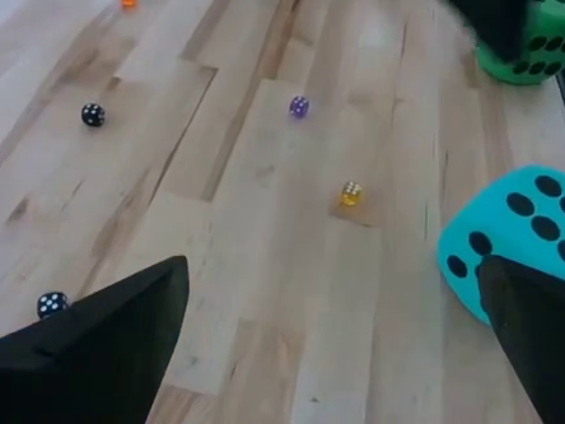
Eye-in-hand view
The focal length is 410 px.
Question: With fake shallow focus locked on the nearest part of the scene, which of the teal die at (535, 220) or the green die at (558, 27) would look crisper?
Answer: the teal die

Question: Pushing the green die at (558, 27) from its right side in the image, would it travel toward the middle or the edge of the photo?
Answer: the middle

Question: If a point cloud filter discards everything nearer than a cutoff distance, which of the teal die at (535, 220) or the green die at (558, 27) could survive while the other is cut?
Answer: the green die

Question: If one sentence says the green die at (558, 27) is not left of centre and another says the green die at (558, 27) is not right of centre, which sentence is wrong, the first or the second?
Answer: the second

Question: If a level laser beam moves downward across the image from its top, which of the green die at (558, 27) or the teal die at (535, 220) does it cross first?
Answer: the green die

